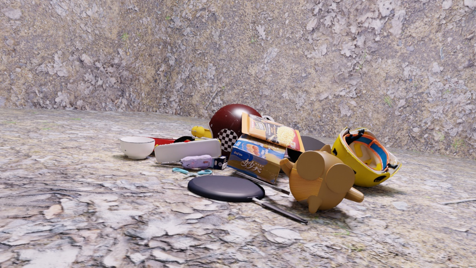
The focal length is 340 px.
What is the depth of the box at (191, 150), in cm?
110.8
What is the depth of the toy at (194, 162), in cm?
106.7
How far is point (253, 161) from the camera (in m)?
1.054
